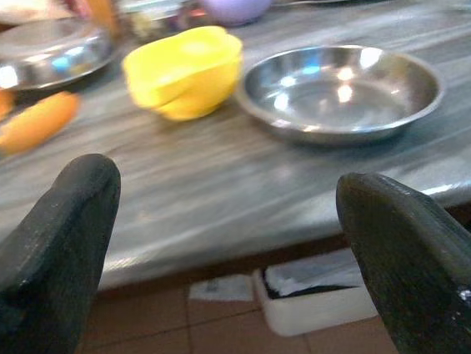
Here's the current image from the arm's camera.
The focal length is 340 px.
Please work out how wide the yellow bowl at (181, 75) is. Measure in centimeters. 10.4 cm
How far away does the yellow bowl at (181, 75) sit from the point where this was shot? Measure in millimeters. 274 mm
